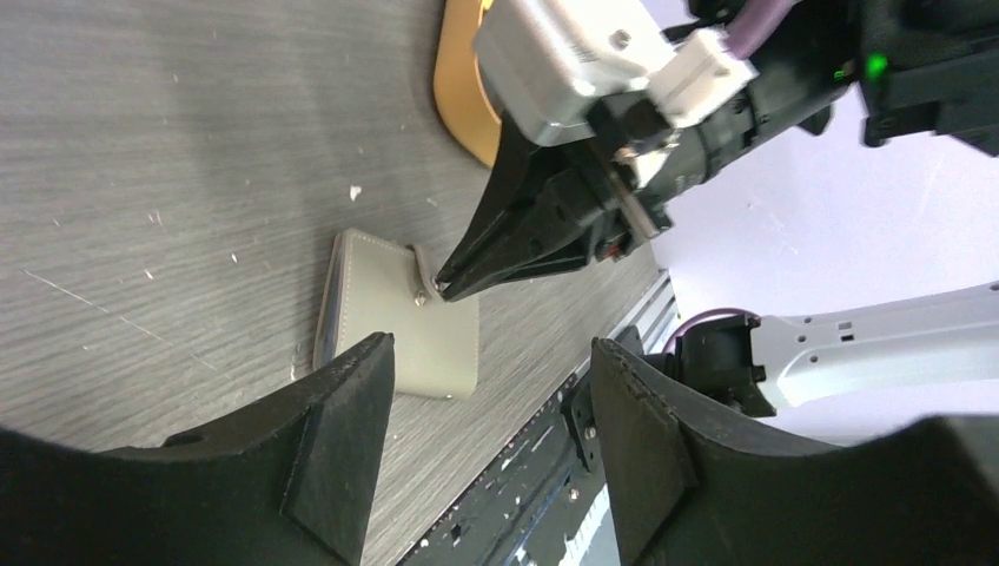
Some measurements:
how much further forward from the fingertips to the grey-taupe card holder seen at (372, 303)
7.3 centimetres.
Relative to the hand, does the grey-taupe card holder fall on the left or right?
Left.
